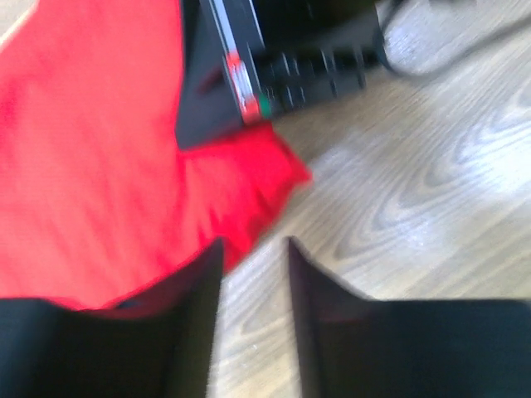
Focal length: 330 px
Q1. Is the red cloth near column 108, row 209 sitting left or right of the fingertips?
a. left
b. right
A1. a. left

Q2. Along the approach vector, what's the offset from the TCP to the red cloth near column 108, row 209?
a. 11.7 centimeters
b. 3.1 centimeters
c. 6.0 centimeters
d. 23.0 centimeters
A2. c. 6.0 centimeters

